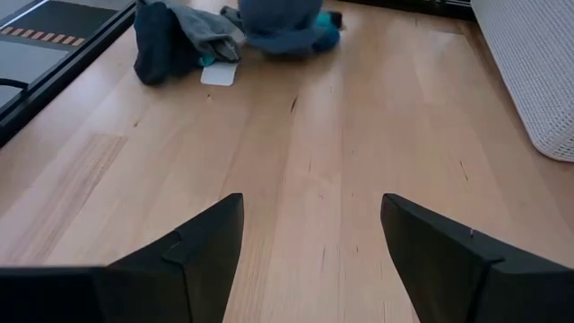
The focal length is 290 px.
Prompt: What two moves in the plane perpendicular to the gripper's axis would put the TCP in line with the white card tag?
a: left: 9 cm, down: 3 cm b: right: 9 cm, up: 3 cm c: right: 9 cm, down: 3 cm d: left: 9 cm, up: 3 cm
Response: d

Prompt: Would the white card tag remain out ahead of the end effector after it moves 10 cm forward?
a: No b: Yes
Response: b

